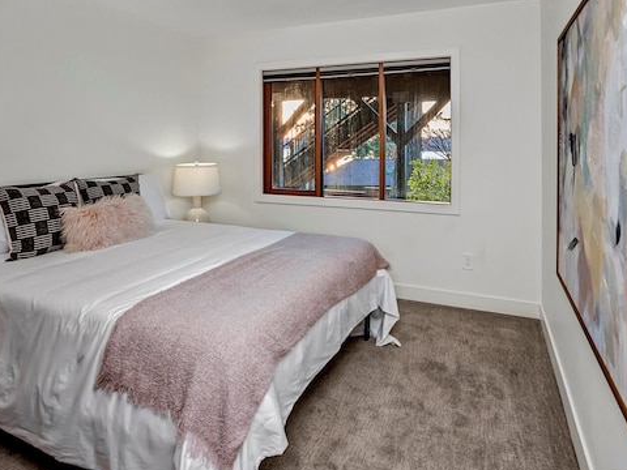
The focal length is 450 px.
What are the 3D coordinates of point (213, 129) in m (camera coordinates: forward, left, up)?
(4.67, 1.05, 1.10)

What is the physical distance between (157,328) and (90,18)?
2902 millimetres

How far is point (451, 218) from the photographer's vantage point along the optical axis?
149 inches

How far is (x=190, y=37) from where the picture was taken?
449 cm

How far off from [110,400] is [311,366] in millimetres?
887

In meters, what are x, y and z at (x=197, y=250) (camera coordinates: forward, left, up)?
(2.81, 0.72, -0.09)

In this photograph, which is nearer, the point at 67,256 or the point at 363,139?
the point at 67,256

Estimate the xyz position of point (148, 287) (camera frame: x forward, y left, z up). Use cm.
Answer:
(204, 75, -24)

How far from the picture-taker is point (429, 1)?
11.2 ft

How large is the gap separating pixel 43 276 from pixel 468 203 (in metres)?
3.04

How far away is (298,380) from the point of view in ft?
6.60

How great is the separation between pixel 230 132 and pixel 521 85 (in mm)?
2700

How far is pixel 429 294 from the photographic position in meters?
3.92

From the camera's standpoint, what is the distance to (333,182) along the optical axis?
169 inches

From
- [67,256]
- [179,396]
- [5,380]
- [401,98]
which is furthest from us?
[401,98]

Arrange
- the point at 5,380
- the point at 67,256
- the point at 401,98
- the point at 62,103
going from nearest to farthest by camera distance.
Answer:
1. the point at 5,380
2. the point at 67,256
3. the point at 62,103
4. the point at 401,98

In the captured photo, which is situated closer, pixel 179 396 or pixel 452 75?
pixel 179 396

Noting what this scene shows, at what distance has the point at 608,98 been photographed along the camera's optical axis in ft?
4.44

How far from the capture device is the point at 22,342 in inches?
75.2

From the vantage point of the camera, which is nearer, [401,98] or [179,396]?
[179,396]

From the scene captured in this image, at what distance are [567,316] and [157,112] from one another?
3660 mm

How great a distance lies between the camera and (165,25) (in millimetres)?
4124

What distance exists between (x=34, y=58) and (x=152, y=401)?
2673 mm
